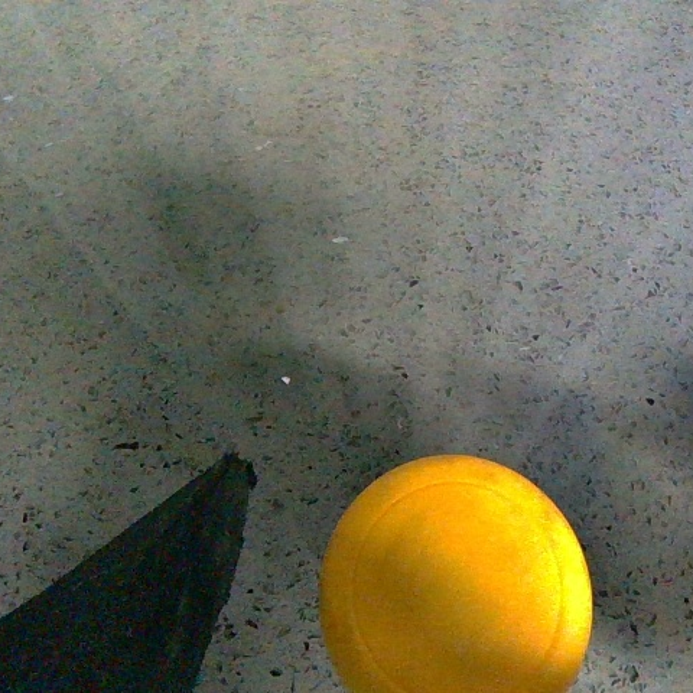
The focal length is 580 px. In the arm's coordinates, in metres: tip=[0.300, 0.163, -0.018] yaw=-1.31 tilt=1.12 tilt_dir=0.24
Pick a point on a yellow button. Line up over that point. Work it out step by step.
Yellow button: pixel (456, 579)
Where the gripper would land: (474, 476)
Error right in the image: about -0.006 m
Error up in the image: about -0.021 m
Image right, in the arm's axes = (cos(yaw), sin(yaw)) = (cos(-1.31), sin(-1.31)) = (0.258, -0.966)
Image up, in the arm's axes = (-sin(yaw), cos(yaw)) = (0.966, 0.258)
Move = error right * image right + error up * image up = -0.006 * (0.258, -0.966) + (-0.021) * (0.966, 0.258) = (-0.022, 0.000) m
Goal = tip + move = (0.300, 0.163) + (-0.022, 0.000) = (0.278, 0.163) m
Distance to move = sqrt((-0.022)^2 + 0.000^2) = 0.022 m
Lined up to begin with (within 0.02 m)? 0.022 >= 0.02, so no
